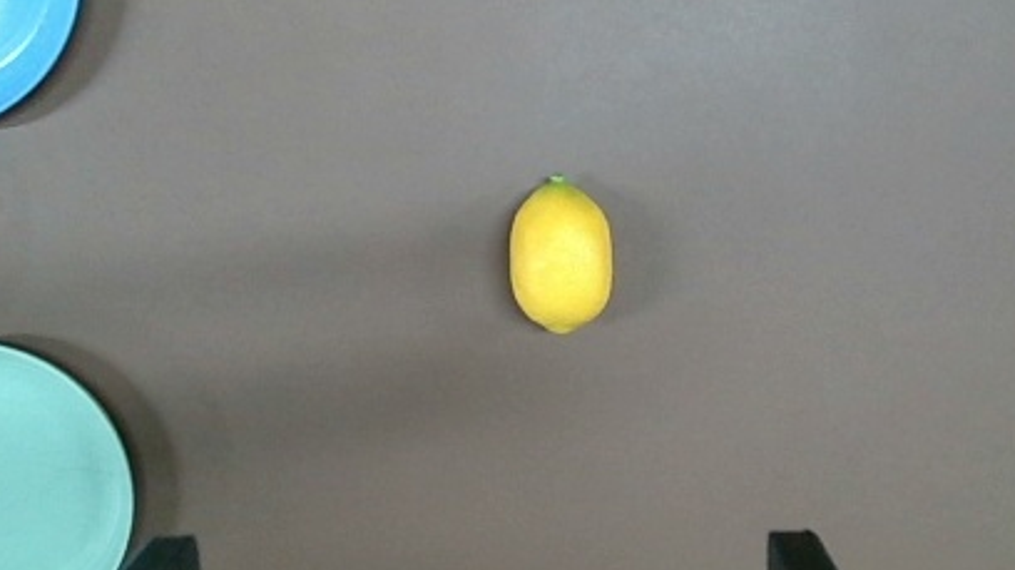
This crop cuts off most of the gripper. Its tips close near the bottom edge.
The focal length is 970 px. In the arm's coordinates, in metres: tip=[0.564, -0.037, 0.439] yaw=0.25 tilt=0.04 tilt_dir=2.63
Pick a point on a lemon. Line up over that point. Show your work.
Lemon: at (558, 227)
Where the gripper would land: (547, 243)
Offset right in the picture ≈ 0.006 m
Offset up in the picture ≈ 0.009 m
Picture right, in the arm's axes = (cos(yaw), sin(yaw)) = (cos(0.25), sin(0.25)) = (0.969, 0.247)
Picture up, in the arm's axes = (-sin(yaw), cos(yaw)) = (-0.247, 0.969)
Move = offset right × picture right + offset up × picture up = 0.006 × (0.969, 0.247) + 0.009 × (-0.247, 0.969) = (0.004, 0.010) m
New position = tip + move = (0.564, -0.037) + (0.004, 0.010) = (0.568, -0.027) m
Length of the move = √(0.004² + 0.010²) = 0.011 m
Lined up already (within 0.02 m)? 0.011 < 0.02, so yes
